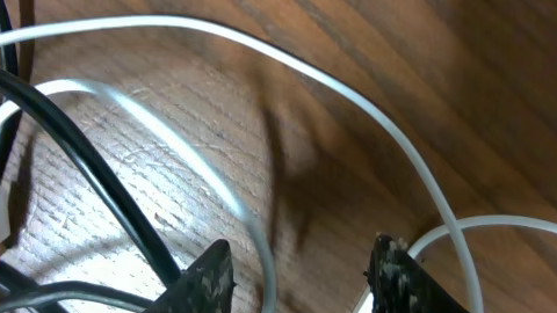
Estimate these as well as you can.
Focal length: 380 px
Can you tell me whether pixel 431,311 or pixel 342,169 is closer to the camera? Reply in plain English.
Pixel 431,311 is nearer.
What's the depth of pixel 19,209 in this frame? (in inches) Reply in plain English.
Roughly 5 inches from the viewpoint.
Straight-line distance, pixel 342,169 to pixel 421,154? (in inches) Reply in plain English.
Estimated: 1 inch.
